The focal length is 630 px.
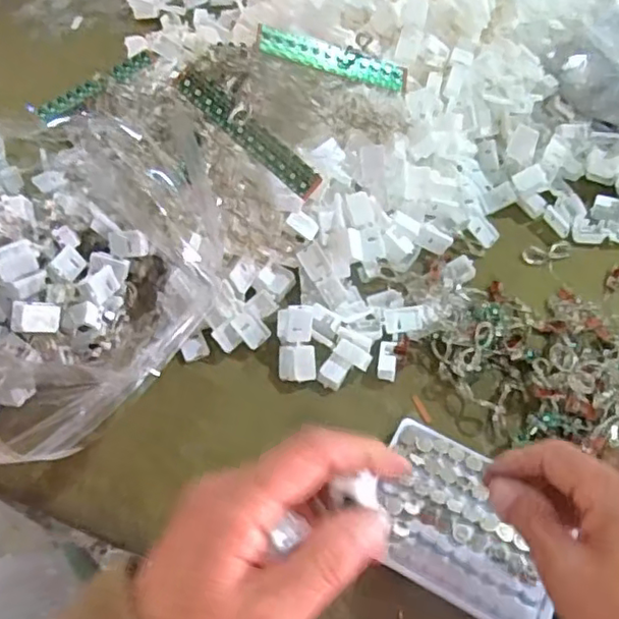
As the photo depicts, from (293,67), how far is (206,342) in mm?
224

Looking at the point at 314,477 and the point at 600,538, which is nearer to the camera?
the point at 314,477

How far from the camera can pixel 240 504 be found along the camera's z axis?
0.782 feet

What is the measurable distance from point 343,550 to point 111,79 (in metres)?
0.476

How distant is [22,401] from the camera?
1.429 feet

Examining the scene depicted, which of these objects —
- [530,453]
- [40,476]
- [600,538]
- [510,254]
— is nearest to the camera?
[600,538]

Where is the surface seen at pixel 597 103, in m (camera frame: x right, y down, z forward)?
(0.254, -0.182, 0.554)

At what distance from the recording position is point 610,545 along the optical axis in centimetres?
27.3

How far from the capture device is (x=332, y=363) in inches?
18.03

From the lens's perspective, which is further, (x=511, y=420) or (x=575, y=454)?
(x=511, y=420)

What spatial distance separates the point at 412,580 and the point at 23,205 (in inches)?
14.07

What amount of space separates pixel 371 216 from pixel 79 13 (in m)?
0.430

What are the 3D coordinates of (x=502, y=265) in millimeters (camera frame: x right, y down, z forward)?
(160, -37, 520)

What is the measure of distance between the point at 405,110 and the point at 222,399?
274mm

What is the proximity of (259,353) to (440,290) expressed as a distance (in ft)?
0.485

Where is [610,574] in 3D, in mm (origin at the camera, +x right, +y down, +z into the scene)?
(127, 112, 266)

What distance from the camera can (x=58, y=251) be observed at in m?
0.443

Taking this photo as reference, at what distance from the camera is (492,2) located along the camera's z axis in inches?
21.41

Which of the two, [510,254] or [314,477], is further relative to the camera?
[510,254]

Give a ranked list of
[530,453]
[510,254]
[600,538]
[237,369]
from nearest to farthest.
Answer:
[600,538], [530,453], [237,369], [510,254]

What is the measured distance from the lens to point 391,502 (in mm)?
405

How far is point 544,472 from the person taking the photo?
12.20 inches

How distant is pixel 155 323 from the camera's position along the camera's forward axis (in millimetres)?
457
